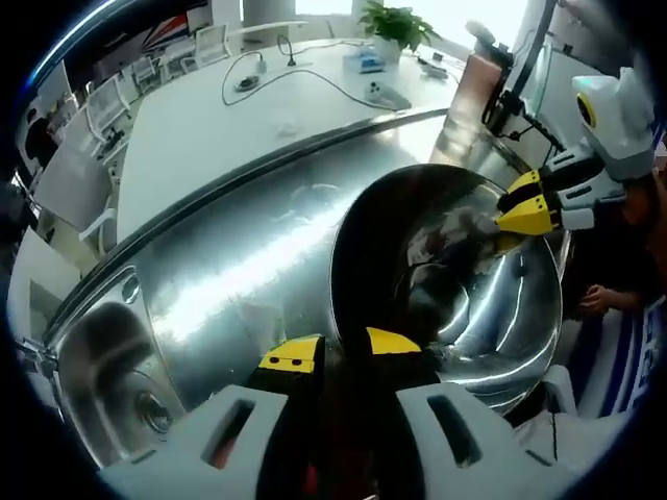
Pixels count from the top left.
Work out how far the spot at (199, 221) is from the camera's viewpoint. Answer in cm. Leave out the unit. 22.9
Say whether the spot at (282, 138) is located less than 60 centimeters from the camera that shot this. Yes.
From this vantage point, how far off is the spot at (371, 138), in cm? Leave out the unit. 32.4
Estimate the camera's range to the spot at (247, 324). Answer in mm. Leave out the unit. 180
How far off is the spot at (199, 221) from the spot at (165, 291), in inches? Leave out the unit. 3.7
